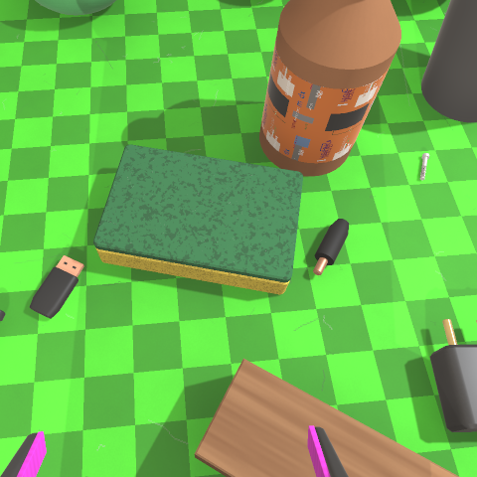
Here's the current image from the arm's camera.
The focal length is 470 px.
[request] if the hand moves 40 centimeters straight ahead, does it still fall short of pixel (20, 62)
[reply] No.
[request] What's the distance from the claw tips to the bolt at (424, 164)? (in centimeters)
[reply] 26.7 centimeters.
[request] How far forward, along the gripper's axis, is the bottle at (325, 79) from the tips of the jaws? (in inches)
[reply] 5.8 inches.
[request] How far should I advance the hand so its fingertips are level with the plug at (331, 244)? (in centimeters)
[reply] 15.6 centimeters.
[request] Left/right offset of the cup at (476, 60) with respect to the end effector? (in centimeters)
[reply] Right by 17.9 centimeters.
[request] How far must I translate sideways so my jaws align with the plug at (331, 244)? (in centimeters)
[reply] Right by 8.5 centimeters.
